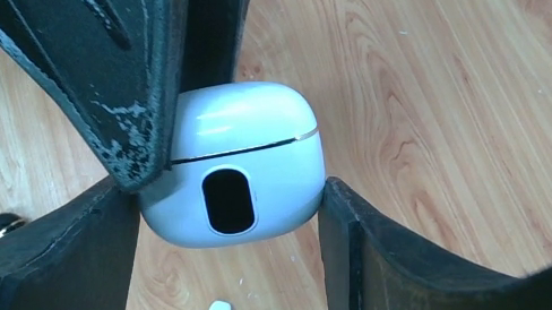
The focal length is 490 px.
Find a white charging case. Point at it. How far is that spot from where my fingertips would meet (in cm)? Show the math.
Where the fingertips would meet: pixel (229, 182), depth ≈ 14.9 cm
White charging case: pixel (238, 191), depth ≈ 12.7 cm
Ahead = object depth - fingertip depth = 12.7 - 14.9 = -2.2 cm
Right of the fingertips ≈ 0.3 cm
Down from the fingertips ≈ 0.0 cm
Straight-line distance = √(ahead² + right² + down²) = √((-2.2)² + 0.3² + 0.0²) = 2.2 cm
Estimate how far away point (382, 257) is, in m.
0.080
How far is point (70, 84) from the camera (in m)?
0.116
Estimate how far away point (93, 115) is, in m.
0.117
